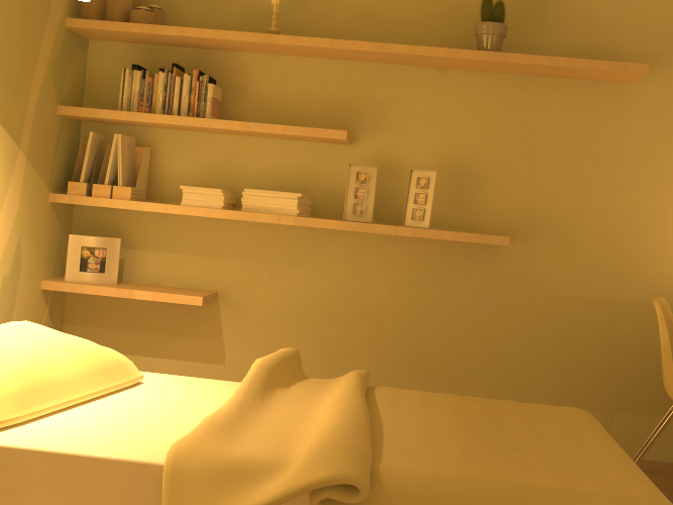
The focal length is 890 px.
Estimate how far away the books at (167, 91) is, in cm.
418.1
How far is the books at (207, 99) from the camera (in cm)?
416.7
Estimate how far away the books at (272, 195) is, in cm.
415.7
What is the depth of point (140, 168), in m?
4.151
